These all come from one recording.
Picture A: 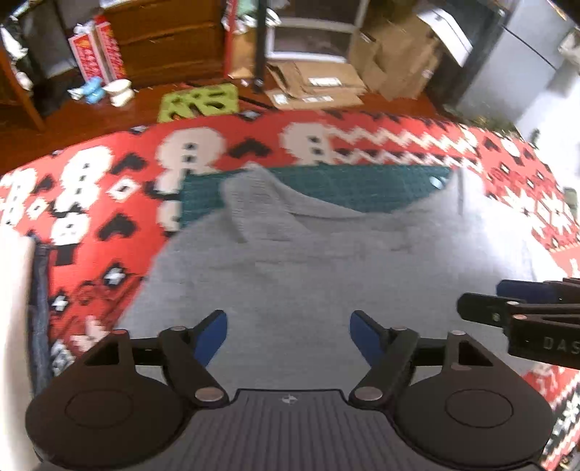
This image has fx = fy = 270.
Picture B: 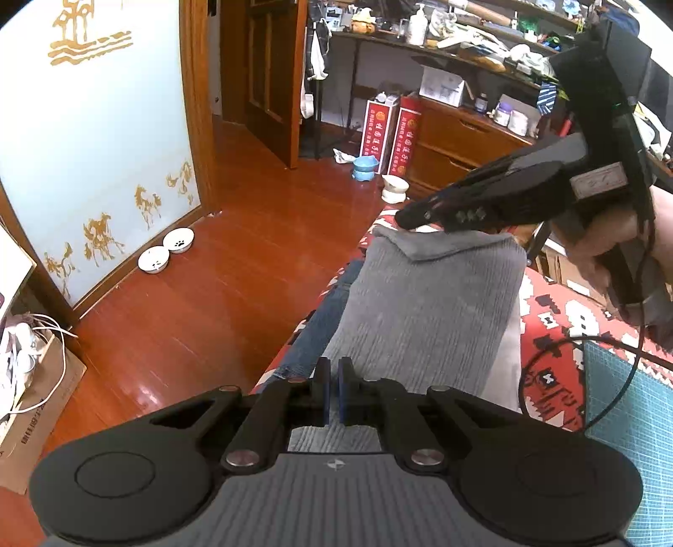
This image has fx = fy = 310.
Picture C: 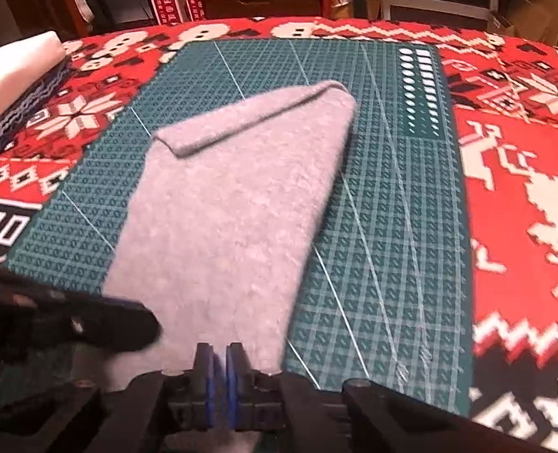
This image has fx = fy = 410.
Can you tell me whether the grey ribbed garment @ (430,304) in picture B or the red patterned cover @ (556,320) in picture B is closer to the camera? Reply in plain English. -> The grey ribbed garment, by the look of it.
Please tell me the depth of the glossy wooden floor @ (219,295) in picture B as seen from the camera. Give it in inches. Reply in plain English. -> 39.1 in.
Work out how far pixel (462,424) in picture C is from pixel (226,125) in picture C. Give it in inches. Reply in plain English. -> Roughly 8.4 in in a straight line.
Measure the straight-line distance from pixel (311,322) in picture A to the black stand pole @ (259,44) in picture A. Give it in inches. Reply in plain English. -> ~40.2 in
